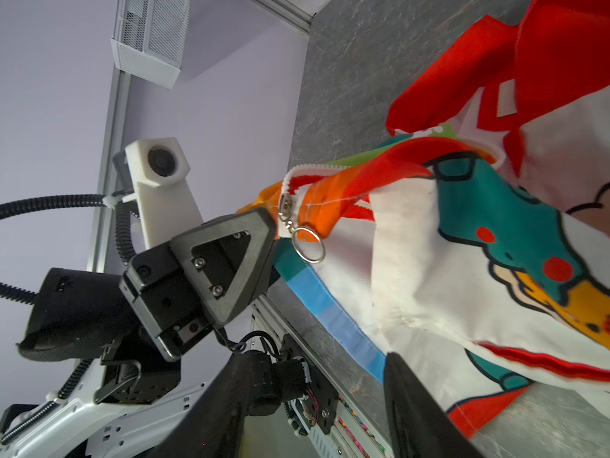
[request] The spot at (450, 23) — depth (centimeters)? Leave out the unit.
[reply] 31.3
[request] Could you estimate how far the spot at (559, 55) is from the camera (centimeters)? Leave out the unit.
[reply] 17.4
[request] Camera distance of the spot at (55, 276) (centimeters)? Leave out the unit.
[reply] 20.4
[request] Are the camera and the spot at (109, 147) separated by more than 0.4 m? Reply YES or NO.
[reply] YES.
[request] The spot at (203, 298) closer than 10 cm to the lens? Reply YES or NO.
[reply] NO.
